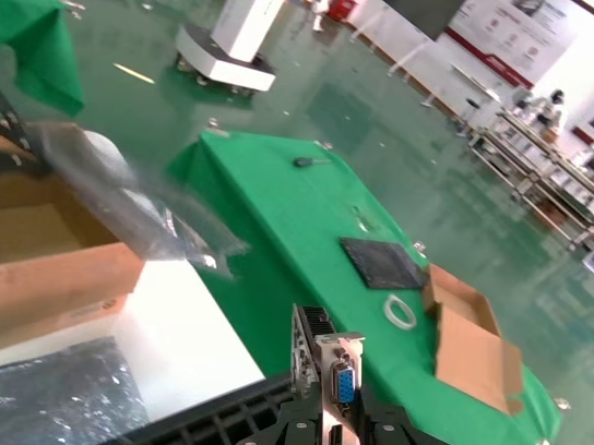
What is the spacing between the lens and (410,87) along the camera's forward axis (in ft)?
24.461

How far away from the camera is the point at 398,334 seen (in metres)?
1.007

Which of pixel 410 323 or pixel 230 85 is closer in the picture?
pixel 410 323

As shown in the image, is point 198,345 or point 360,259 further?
point 360,259

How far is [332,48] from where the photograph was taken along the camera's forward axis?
642.4 cm

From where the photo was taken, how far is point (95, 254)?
1.653 feet

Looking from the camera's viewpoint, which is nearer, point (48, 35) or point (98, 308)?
point (98, 308)

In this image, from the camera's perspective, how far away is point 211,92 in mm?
3197

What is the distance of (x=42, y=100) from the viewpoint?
1.447 metres

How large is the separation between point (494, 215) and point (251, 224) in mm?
4611

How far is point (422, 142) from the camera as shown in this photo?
17.887 ft

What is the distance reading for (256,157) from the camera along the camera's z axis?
49.67 inches

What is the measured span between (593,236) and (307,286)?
6.359 meters

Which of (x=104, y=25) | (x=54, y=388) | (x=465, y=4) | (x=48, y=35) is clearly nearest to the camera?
(x=54, y=388)

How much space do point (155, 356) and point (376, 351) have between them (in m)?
0.488

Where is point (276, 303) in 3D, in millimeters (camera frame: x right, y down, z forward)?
(-49, 198, 1040)

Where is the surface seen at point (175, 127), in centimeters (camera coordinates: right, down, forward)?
(-72.0, -56.5, 259.5)

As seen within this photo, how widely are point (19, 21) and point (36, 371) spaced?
1.150 meters

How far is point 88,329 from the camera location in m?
0.597

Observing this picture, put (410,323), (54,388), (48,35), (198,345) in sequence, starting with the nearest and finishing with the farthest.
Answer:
(54,388) < (198,345) < (410,323) < (48,35)

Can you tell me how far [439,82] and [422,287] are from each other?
664.3 centimetres

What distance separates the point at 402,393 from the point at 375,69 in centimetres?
689.0

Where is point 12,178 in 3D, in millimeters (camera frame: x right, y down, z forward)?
(-415, -64, 642)
